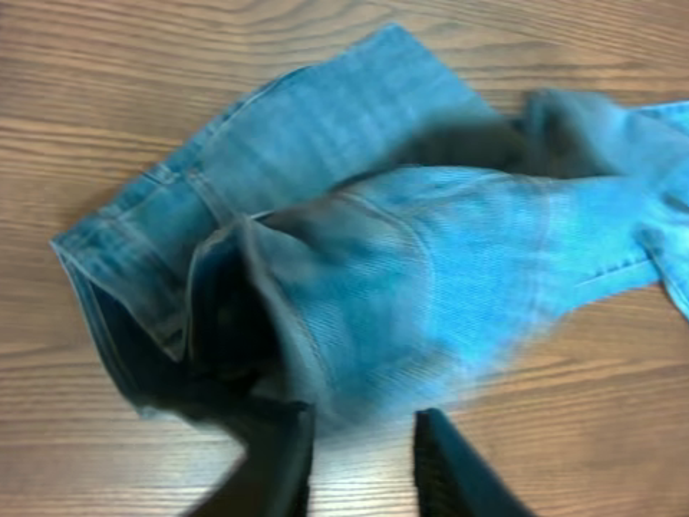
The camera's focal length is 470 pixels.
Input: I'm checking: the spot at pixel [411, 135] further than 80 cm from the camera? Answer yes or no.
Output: no
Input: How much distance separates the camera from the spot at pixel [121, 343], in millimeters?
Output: 334 mm
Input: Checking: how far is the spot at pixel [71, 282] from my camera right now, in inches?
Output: 14.0 in
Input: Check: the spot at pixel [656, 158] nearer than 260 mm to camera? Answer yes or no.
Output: no
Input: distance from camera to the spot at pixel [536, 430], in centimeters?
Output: 44.9 cm
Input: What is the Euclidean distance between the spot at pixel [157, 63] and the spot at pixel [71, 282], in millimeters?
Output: 173 mm
